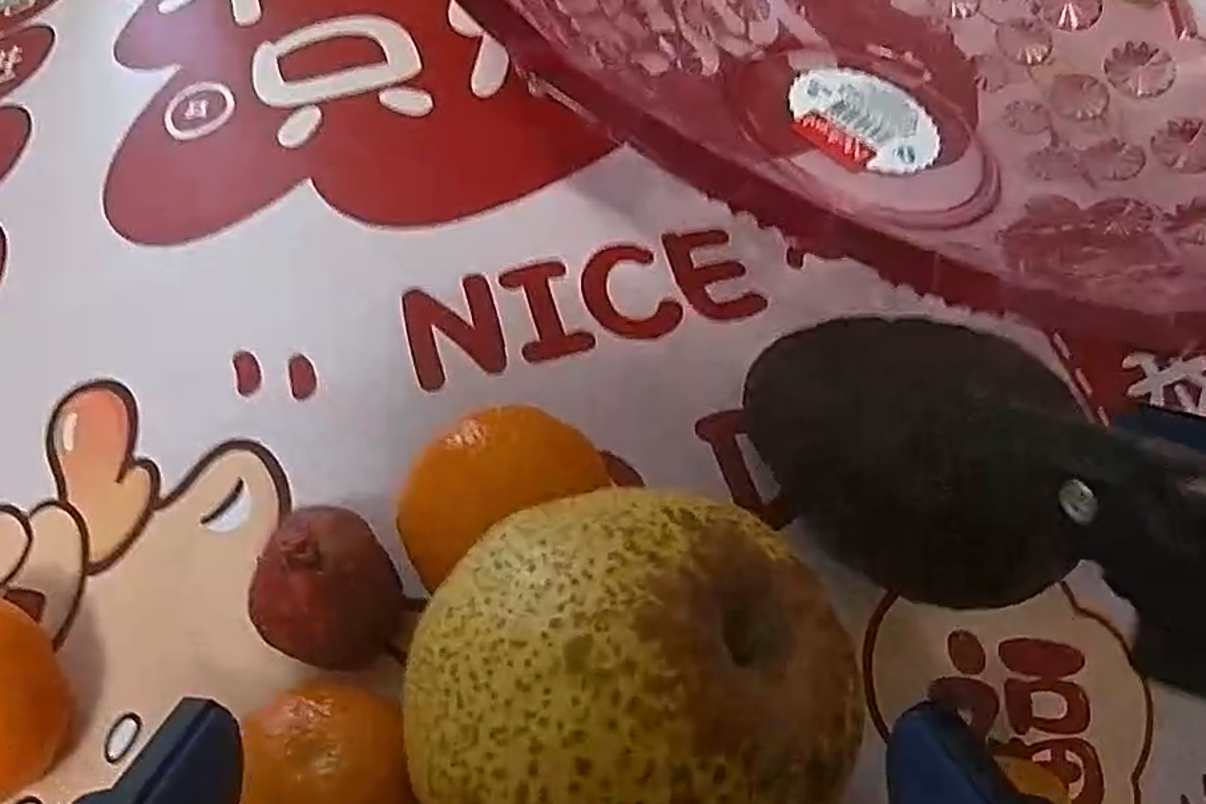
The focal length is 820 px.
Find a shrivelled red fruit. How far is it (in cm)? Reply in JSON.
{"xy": [322, 584], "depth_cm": 14.7}
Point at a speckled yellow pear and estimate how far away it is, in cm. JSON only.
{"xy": [628, 698], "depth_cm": 9.5}
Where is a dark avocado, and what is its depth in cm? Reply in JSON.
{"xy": [904, 457], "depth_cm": 14.0}
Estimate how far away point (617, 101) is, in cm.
14.3
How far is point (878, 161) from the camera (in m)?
0.231
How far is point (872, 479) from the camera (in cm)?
14.5
